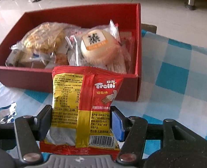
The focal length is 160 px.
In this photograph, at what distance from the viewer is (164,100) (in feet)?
0.836

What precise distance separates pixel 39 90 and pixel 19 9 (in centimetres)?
117.4

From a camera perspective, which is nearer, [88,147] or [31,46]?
[88,147]

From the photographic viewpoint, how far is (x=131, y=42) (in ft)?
1.033

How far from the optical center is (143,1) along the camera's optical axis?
87.2 centimetres

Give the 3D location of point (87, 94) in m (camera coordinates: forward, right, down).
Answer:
(0.137, -0.013, 0.009)

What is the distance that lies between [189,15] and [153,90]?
2.384 feet

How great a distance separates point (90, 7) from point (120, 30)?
0.084m

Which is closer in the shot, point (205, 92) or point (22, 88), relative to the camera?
point (205, 92)

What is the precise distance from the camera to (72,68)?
0.514ft

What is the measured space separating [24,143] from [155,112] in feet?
0.713

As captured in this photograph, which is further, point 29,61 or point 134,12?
point 134,12

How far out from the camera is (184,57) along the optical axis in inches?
11.66

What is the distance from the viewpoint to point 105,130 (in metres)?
0.129

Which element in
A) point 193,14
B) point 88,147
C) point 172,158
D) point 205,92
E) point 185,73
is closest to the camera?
point 172,158

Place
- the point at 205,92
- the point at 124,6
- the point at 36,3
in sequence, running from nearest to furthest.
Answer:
the point at 205,92 → the point at 124,6 → the point at 36,3

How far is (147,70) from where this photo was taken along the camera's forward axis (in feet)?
0.955

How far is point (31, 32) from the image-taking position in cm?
29.7

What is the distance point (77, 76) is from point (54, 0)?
1136 millimetres

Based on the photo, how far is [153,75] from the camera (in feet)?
0.929

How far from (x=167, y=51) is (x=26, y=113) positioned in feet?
0.972

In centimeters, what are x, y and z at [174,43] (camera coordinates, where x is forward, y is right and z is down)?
(32.6, 15.7, -8.5)

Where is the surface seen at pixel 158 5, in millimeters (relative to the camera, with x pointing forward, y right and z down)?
(828, 334, -436)
